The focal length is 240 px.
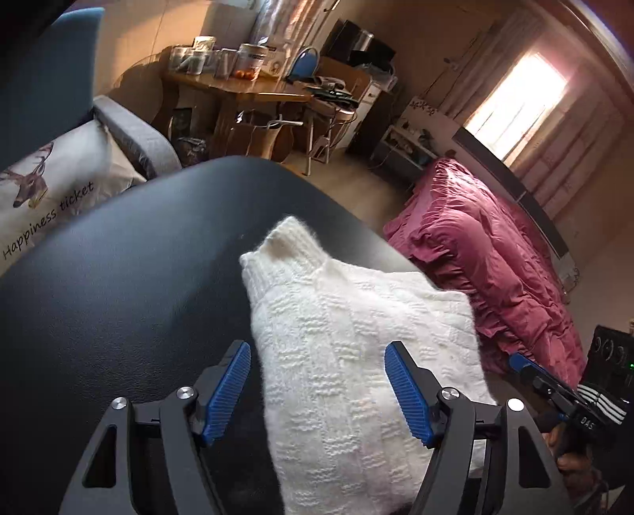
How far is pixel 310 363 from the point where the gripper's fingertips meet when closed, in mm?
23

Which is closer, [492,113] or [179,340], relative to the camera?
[179,340]

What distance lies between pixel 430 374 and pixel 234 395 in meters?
0.080

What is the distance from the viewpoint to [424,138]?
1938 millimetres

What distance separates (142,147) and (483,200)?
156.6 centimetres

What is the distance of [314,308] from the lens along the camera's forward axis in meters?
0.169

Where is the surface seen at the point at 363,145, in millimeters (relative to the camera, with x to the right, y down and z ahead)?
(482, -1322, 2154)

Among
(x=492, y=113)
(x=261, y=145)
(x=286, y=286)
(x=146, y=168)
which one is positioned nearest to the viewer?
(x=286, y=286)

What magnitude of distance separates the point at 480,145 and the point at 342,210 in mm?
2359

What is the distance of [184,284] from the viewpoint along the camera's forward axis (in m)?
0.221

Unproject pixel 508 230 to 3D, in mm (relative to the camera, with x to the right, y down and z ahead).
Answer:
(1028, -248, 981)

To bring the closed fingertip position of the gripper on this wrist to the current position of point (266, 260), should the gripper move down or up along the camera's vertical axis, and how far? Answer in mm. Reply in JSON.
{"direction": "up", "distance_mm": 49}

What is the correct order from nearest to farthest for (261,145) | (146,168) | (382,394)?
(382,394), (146,168), (261,145)

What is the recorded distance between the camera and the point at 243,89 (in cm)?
61.6

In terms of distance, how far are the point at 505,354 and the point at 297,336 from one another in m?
0.914

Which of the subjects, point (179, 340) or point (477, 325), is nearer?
point (179, 340)

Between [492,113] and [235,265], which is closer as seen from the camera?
[235,265]

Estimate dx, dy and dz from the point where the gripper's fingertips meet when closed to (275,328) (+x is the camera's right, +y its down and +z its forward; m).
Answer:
(-0.027, 0.000, 0.032)

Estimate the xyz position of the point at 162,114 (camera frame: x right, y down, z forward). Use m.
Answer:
(-0.692, -0.736, 0.750)

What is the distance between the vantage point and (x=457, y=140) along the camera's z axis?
1.813 metres

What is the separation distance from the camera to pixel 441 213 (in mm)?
741

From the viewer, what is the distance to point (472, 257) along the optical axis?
63.5 centimetres

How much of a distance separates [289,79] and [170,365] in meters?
1.493

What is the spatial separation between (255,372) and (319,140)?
1.414 meters

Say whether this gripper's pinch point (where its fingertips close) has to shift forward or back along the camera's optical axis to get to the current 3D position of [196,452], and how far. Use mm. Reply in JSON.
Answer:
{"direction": "back", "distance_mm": 84}

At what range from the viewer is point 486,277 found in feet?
2.085

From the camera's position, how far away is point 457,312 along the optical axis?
9.17 inches
